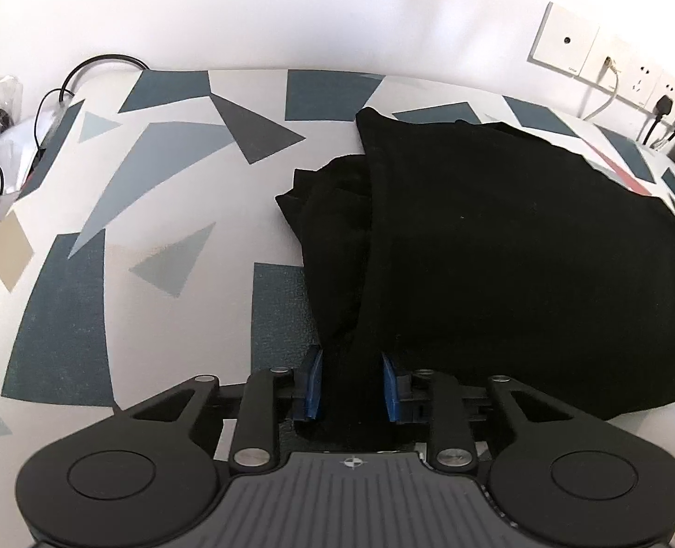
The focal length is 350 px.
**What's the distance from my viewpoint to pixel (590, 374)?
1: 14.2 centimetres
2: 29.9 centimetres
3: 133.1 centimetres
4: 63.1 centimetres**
1: 14.2 centimetres

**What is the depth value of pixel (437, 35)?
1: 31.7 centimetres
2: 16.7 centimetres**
1: 31.7 centimetres

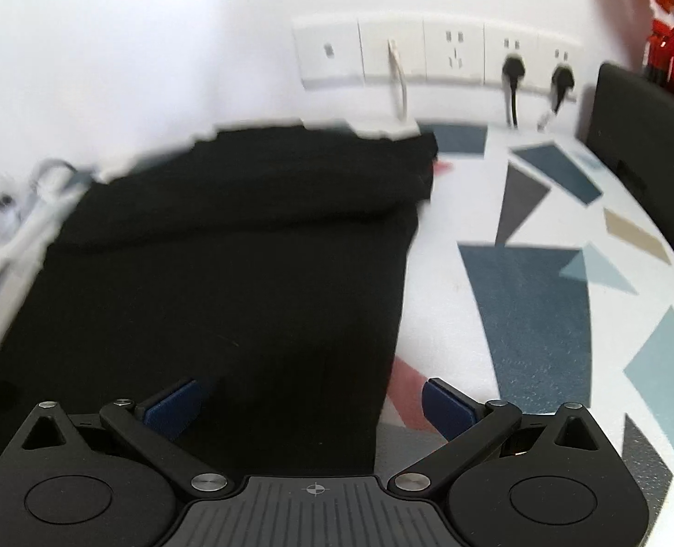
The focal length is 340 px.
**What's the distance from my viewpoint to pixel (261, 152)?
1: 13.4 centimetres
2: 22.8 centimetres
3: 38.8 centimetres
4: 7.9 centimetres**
3: 38.8 centimetres

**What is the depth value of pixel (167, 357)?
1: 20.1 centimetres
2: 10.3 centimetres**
1: 20.1 centimetres

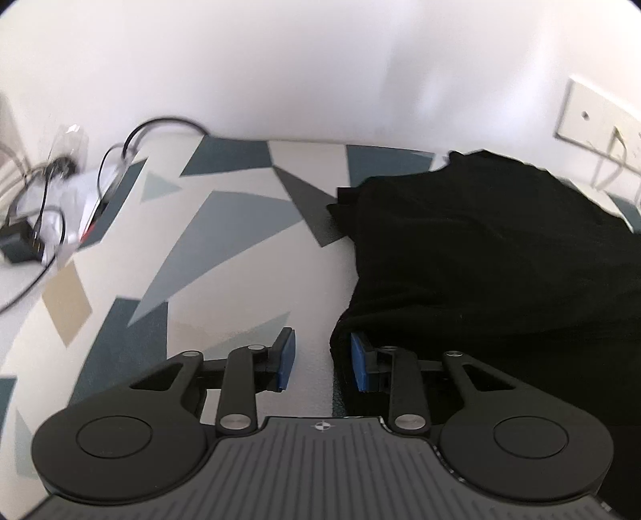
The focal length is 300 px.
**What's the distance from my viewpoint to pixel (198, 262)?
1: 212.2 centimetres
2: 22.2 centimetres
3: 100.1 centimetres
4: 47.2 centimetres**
2: 22.2 centimetres

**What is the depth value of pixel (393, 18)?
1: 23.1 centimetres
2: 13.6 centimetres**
1: 23.1 centimetres

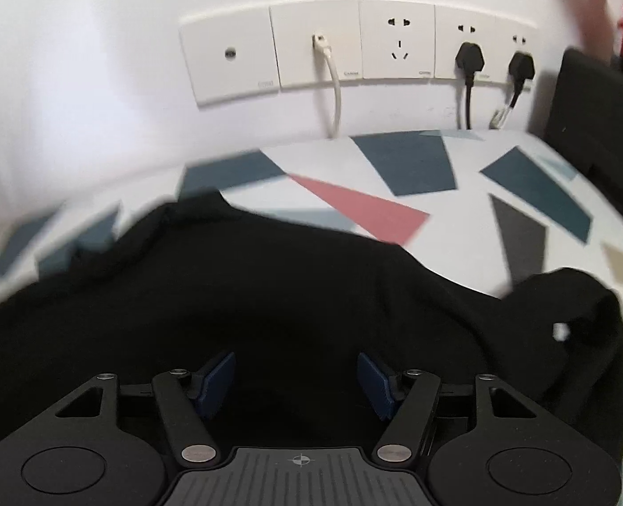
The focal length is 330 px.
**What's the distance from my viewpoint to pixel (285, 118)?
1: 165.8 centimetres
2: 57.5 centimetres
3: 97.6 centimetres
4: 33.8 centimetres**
4: 33.8 centimetres

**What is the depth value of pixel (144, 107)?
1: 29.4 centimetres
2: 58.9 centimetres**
1: 29.4 centimetres

